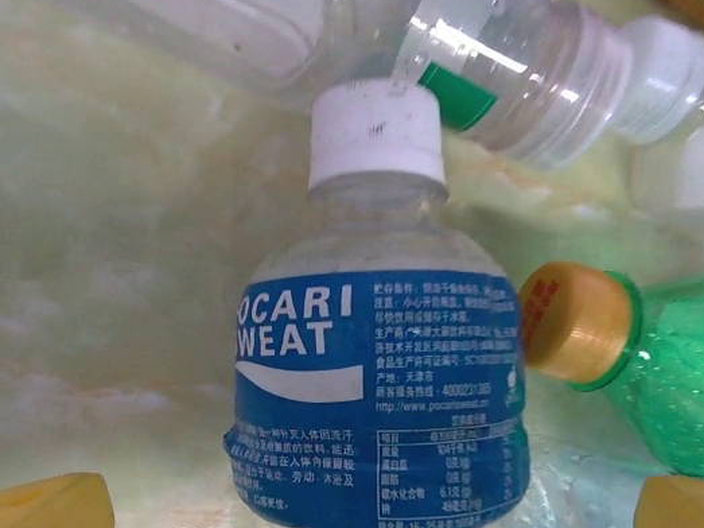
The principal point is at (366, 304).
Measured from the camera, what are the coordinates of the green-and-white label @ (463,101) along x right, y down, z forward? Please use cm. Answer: (2.3, -4.8, 12.5)
